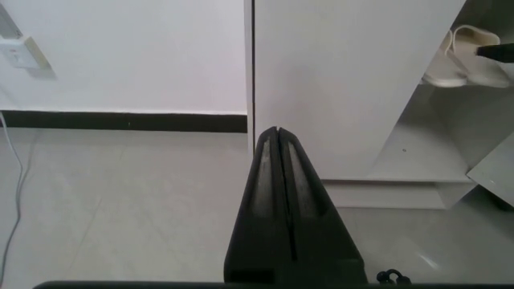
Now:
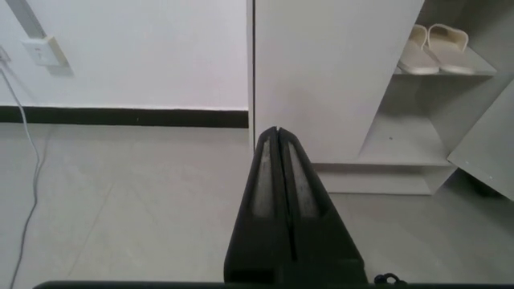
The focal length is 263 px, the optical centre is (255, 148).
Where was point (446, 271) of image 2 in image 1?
out of view
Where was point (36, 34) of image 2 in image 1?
[10, 33]
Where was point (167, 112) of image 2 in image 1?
[160, 117]
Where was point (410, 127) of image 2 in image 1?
[426, 137]
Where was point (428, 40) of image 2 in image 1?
[453, 44]
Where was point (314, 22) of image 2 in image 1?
[325, 30]
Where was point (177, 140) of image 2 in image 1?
[171, 146]
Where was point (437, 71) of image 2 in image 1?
[464, 83]
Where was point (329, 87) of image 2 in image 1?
[340, 102]
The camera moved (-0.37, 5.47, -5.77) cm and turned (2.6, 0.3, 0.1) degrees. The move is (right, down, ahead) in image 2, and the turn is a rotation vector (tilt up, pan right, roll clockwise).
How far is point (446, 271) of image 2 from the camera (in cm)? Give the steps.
Same point in image 1: out of view, so can't triangulate
Depth ≈ 56.5 cm
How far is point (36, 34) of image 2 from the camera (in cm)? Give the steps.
Same point in image 1: (10, 33)
Lens distortion: small
With the camera's turn undone = (10, 33) rotated by (-2.6, -0.3, -0.1) degrees = (12, 47)
Shift in x = 12 − 36 = -24 px
Pixels from centre = 12 − 255 = -243 px
Depth = (focal length × move right − pixels from centre × move ahead) ÷ shift = (263 × (-0.37) − (-243) × (-5.77)) ÷ (-24) = (-97.31 − 1402.11) ÷ (-24) = -1499.42 ÷ (-24) = 62.5 cm
